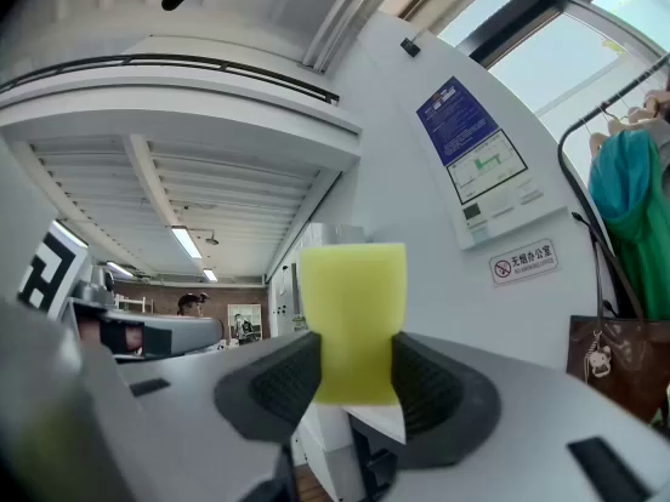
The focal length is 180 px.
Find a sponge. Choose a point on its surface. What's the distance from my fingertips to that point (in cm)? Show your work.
Where the fingertips would meet: at (344, 329), depth ≈ 10.7 cm
Sponge: at (353, 319), depth ≈ 10.0 cm
Ahead = object depth - fingertip depth = 10.0 - 10.7 = -0.7 cm
Right of the fingertips ≈ 0.6 cm
Down from the fingertips ≈ -0.9 cm
Distance = sqrt(ahead^2 + right^2 + down^2) = sqrt((-0.7)^2 + 0.6^2 + (-0.9)^2) = 1.3 cm
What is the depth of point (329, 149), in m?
1.39
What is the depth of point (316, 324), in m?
0.10
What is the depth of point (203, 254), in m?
3.44
